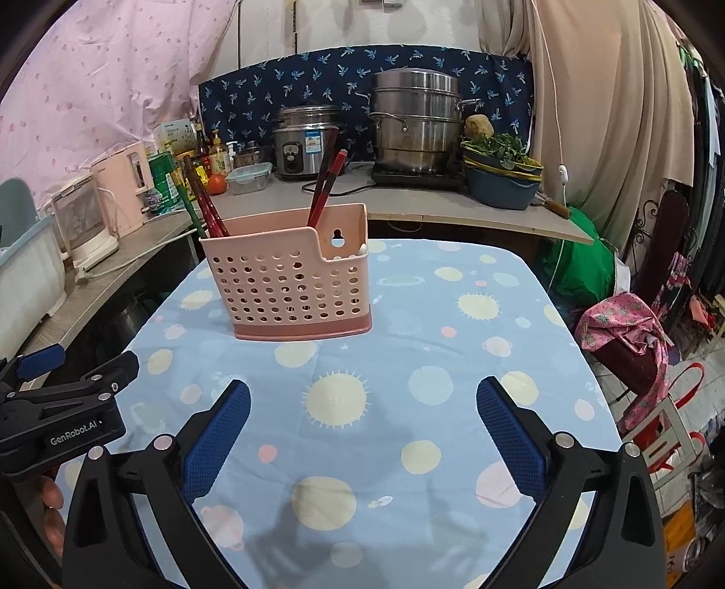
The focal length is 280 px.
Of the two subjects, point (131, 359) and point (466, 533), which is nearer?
point (131, 359)

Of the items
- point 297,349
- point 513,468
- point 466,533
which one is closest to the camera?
point 513,468

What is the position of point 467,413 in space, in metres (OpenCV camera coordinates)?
(0.102, 0.108, 0.250)

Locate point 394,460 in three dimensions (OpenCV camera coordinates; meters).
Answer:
(0.027, 0.138, 0.219)

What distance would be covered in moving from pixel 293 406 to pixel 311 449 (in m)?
0.053

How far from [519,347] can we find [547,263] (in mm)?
635

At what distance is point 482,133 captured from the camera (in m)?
0.592

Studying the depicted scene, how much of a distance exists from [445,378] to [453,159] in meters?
0.725

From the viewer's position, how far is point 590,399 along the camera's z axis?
23.9 centimetres

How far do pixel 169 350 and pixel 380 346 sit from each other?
298 mm

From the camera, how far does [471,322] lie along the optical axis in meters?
0.358

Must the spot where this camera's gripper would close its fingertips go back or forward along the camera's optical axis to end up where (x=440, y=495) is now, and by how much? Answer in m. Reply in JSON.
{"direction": "forward", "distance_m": 0.059}

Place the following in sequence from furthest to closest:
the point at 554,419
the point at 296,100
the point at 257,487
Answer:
the point at 296,100 → the point at 554,419 → the point at 257,487

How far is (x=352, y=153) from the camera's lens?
1084 mm

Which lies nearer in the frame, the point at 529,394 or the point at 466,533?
the point at 466,533

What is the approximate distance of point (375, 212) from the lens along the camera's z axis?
0.610 meters

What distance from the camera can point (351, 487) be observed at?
0.201m

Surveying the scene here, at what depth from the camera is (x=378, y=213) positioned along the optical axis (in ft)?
1.991

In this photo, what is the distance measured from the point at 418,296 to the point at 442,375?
14.6cm

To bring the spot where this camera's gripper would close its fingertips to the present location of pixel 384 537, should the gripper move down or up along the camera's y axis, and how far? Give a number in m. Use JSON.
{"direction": "down", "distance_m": 0.146}

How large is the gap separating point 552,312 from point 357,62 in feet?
3.557

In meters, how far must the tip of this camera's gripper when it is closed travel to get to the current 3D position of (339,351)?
0.200

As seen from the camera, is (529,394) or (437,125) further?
(437,125)

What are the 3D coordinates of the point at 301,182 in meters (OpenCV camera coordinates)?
(-0.209, -0.401, 0.850)

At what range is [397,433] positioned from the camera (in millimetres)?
241

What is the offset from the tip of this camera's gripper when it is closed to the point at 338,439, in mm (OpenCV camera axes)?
(-25, 89, 109)

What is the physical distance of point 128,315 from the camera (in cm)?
50.7
